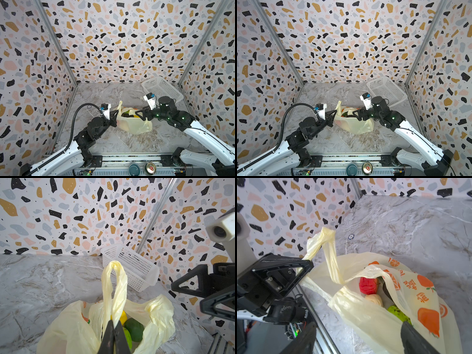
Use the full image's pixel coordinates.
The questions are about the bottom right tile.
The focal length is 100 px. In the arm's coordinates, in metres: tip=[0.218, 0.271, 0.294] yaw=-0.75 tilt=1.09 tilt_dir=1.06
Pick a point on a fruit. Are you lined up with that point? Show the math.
Fruit: pixel (368, 285)
Where the gripper would land, going straight down: (397, 334)
Error right in the image ~ -0.059 m
Error up in the image ~ 0.131 m
Image right, in the arm's axes = (cos(yaw), sin(yaw)) = (cos(-0.75), sin(-0.75)) = (0.732, -0.682)
Image up, in the arm's axes = (-sin(yaw), cos(yaw)) = (0.682, 0.732)
Move = error right * image right + error up * image up = -0.059 * (0.732, -0.682) + 0.131 * (0.682, 0.732) = (0.046, 0.136) m
Target = tip + move = (0.218, 0.271) + (0.046, 0.136) = (0.264, 0.407) m
Length of the move = sqrt(0.046**2 + 0.136**2) = 0.144 m
Lined up (within 0.02 m)? 0.144 >= 0.02, so no
